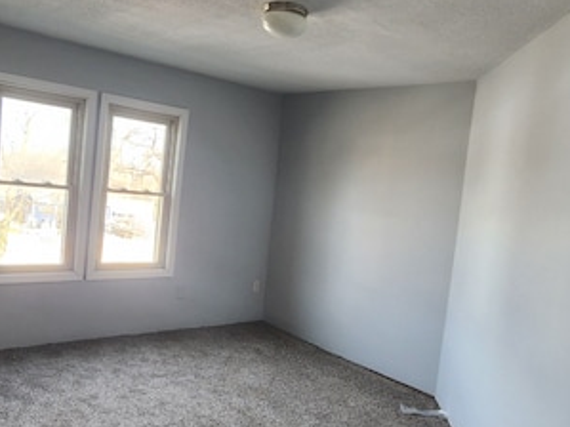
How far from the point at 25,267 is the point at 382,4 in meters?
2.86

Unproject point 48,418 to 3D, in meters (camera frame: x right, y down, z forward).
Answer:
(-1.22, 1.06, 2.72)

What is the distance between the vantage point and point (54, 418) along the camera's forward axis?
2.73 meters

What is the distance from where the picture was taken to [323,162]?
4496 millimetres

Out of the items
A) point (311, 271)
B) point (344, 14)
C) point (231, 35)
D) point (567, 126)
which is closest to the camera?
point (567, 126)

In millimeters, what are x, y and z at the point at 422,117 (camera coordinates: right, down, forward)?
(949, -666, 3823)

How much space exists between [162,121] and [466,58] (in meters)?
2.31

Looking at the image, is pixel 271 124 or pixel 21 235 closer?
pixel 21 235

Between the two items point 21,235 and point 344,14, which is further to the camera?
point 21,235

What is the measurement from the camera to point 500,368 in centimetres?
255

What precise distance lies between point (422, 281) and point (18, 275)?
2764mm

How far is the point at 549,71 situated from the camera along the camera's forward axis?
2.46 metres

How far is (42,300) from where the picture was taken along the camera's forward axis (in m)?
3.75

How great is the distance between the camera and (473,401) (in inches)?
113

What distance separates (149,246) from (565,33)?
323 centimetres

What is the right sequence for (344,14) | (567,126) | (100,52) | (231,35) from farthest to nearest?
(100,52), (231,35), (344,14), (567,126)

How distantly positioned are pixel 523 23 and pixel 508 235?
98 centimetres

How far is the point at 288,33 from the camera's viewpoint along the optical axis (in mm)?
2595

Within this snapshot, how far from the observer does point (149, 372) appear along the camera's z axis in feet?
11.5

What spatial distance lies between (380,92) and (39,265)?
277 cm

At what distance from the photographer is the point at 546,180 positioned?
234 cm

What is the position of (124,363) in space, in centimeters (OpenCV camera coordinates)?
(-109, 102, 360)

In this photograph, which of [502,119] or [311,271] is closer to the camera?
[502,119]
